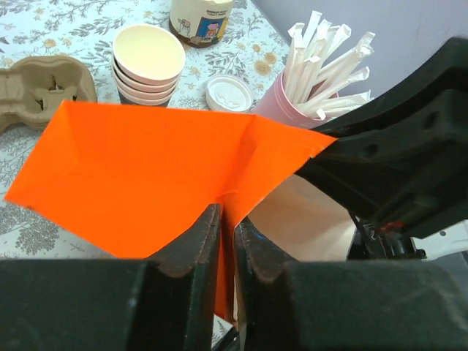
- If this image were split down the middle into two tiles, which tile would hold the part of the orange paper bag near (124, 175), right or left?
= left
- Judged from the camera's view, is the sentence 'the brown pulp cup carrier near (36, 84) is not on the gripper's left' false or true?
= false
